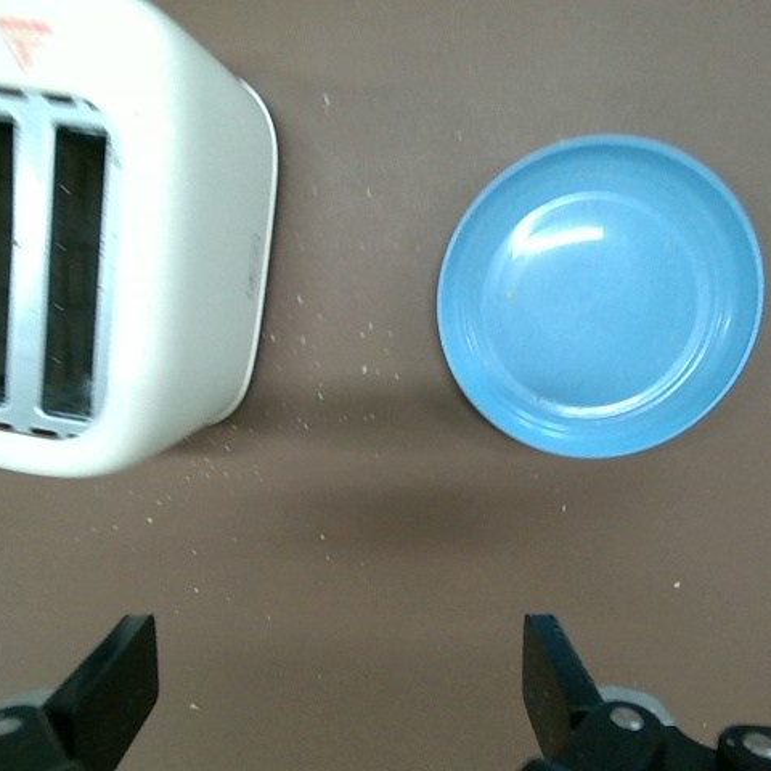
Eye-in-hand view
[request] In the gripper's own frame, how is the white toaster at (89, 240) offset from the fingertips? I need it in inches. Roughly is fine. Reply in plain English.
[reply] In the end effector's frame, the offset from the fingertips to the white toaster at (89, 240) is 5 inches left, 5 inches up and 6 inches forward.
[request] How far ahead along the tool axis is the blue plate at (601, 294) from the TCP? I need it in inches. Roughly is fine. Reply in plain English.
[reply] The approach depth from the fingertips to the blue plate at (601, 294) is about 10 inches.
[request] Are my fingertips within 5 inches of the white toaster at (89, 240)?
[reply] no
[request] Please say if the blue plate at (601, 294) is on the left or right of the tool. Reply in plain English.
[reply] The blue plate at (601, 294) lies to the gripper's right.
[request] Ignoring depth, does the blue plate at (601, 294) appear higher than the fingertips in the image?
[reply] Yes.
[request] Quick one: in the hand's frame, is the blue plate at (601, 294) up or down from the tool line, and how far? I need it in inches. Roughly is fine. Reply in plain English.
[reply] The up/down move of the end effector in its own frame that lines it up with the blue plate at (601, 294) is 4 inches up.
